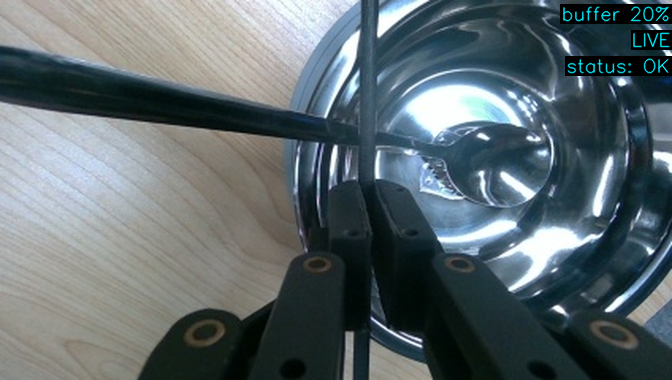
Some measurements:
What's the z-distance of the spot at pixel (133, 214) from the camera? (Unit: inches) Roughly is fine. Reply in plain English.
Its depth is about 6 in.
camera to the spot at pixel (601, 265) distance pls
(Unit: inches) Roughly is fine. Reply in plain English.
I'd say 5 in.
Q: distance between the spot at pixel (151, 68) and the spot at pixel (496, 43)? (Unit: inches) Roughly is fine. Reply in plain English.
Straight line: 5 in.
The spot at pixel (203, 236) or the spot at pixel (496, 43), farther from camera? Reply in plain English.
My answer is the spot at pixel (203, 236).
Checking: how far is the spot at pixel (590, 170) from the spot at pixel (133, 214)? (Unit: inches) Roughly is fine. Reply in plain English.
Estimated: 8 in.
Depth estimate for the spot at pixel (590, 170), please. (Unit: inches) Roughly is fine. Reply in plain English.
5 in, roughly.
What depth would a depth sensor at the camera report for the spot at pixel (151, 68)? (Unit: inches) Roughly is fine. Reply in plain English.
About 6 in.
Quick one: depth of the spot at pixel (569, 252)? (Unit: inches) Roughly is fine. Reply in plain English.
Maybe 6 in.
